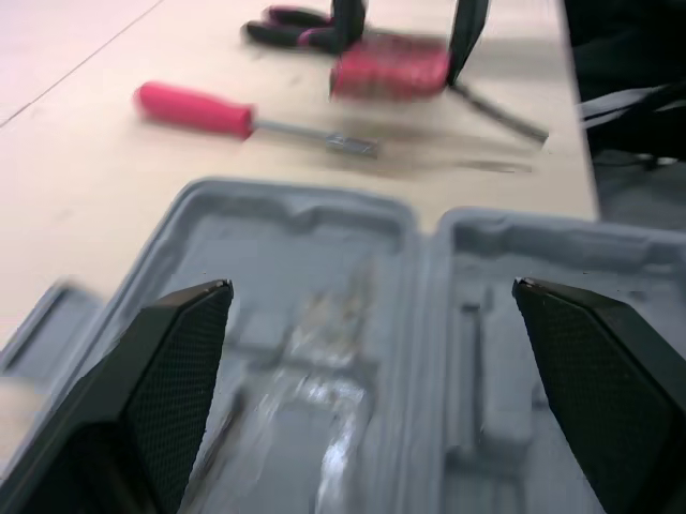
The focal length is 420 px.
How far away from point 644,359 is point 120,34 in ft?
1.62

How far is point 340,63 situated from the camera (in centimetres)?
21.5

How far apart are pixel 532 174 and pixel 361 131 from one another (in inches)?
4.24

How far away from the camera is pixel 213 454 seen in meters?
0.14

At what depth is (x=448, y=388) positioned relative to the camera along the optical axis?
0.15 meters

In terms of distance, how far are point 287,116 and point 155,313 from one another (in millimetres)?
243

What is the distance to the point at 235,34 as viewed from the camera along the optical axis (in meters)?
0.39

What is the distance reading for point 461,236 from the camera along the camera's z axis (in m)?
0.19

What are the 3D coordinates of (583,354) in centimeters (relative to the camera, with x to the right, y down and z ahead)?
(4.3, 1.7, 7.4)

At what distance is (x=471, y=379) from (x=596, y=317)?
0.275ft

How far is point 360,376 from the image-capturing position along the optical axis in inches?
6.14

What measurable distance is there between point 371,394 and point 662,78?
0.87 metres

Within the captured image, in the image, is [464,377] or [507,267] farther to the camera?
[507,267]

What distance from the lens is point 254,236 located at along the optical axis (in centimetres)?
20.7

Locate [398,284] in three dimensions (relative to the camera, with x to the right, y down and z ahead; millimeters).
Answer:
(24, 10, 181)

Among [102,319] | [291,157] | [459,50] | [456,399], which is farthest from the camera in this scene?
[291,157]

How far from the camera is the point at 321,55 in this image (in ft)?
1.15

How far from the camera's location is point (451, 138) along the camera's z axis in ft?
0.86

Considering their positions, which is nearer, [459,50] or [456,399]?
[456,399]

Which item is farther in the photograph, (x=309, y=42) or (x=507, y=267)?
(x=309, y=42)

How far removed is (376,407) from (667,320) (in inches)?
4.79

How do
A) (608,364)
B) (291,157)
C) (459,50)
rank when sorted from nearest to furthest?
1. (608,364)
2. (459,50)
3. (291,157)

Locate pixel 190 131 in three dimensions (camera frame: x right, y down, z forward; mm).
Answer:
(-104, -89, 286)
